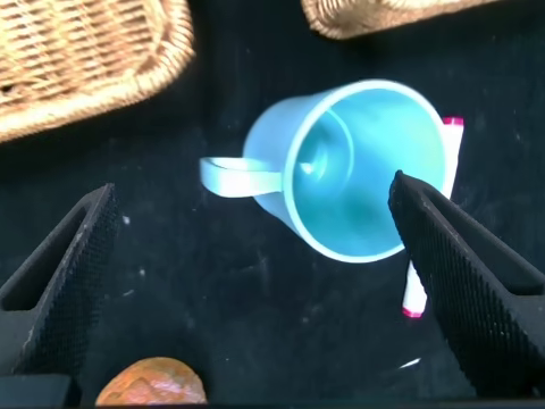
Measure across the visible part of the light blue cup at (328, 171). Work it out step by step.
Actual span ~ 7.0 cm
Edges: (295, 231), (379, 81)
Apparent span = sqrt((379 - 295)**2 + (231 - 81)**2) = 172 px
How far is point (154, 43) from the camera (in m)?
0.158
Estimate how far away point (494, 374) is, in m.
0.072
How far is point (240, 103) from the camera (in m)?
0.230
